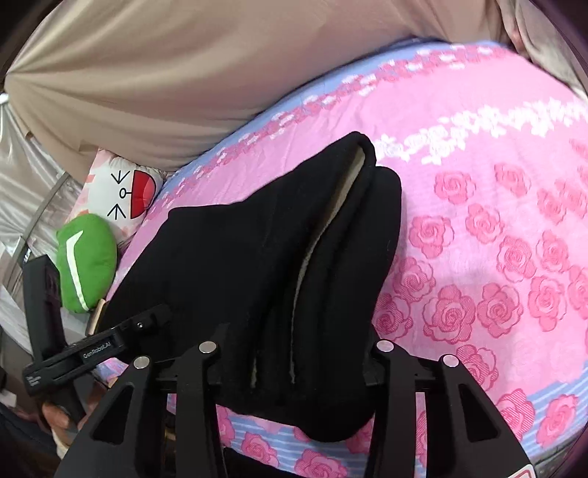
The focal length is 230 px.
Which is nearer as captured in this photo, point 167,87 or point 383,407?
point 383,407

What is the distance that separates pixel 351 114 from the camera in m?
0.29

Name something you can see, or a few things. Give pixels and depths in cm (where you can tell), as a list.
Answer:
- pants (279, 257)
- white cartoon-face pillow (128, 187): 67.3 cm
- green cushion (86, 257)

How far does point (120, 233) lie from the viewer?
2.222 ft

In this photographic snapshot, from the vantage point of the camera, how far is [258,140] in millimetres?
447

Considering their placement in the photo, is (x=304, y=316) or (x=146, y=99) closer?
(x=304, y=316)

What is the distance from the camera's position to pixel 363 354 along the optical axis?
3.13 inches

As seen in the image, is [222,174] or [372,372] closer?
[372,372]

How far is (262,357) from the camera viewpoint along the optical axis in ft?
0.29

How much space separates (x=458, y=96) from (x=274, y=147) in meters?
0.31

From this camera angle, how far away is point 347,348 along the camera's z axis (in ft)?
0.28

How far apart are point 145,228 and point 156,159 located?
0.27 metres

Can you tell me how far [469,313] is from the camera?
0.319 ft

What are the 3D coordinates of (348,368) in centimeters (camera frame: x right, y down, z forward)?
(2.0, 4.6, 7.6)

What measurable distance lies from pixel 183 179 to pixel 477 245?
0.77 m

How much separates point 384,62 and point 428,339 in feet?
1.72

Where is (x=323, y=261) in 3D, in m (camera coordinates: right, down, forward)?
(0.014, 0.008, 0.115)

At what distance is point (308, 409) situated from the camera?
0.234 feet
